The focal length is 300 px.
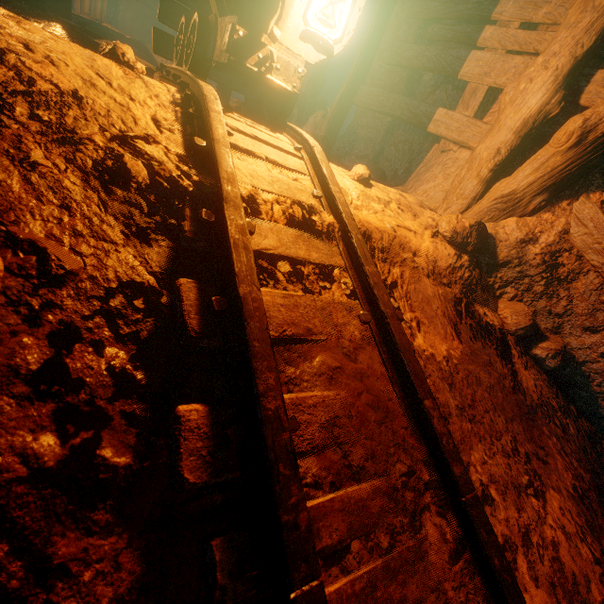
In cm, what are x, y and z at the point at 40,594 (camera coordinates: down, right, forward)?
(53, -47, 54)

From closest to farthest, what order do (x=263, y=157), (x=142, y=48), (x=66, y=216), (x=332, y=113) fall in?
(x=66, y=216) < (x=263, y=157) < (x=332, y=113) < (x=142, y=48)

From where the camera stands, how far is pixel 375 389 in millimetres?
1210

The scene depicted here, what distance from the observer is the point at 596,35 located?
215 cm

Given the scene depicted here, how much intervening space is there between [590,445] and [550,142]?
7.50 feet

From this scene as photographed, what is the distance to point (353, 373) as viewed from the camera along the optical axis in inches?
47.4

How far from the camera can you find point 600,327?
2.40 meters

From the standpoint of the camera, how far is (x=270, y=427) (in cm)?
81

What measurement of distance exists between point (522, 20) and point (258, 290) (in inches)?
144

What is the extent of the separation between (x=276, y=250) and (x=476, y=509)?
1.23 meters

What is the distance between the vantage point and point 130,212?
108 cm

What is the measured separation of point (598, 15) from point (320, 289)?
9.42 feet

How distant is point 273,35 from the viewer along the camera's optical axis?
70.7 inches

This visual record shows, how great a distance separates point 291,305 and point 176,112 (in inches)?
46.6

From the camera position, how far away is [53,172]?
0.93 m

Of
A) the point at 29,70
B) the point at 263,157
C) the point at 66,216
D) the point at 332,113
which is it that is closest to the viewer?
the point at 66,216

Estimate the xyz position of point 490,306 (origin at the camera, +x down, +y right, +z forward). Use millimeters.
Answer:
(35, 1568, 2516)

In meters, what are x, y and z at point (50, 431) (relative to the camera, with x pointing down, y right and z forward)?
(0.30, -0.58, 0.70)

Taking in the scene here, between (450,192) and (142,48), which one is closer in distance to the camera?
(450,192)

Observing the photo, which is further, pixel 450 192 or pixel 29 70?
pixel 450 192

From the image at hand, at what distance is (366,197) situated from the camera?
7.52 feet

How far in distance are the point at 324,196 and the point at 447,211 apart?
5.23 feet

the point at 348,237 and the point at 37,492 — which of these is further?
the point at 348,237
